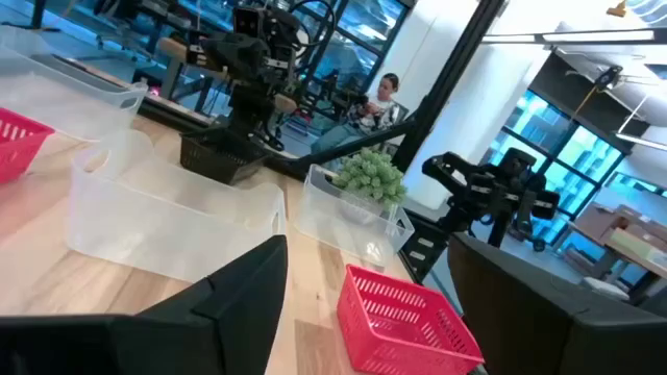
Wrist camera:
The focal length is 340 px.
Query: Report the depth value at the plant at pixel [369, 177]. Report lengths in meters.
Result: The plant at pixel [369, 177] sits about 0.665 m away.
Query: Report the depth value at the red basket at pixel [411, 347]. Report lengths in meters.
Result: The red basket at pixel [411, 347] sits about 0.321 m away.
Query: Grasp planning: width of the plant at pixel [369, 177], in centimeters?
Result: 10.3 cm wide.
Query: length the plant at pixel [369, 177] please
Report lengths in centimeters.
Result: It's 14.5 cm long.
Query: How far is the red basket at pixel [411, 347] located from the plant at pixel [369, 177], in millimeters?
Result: 386 mm
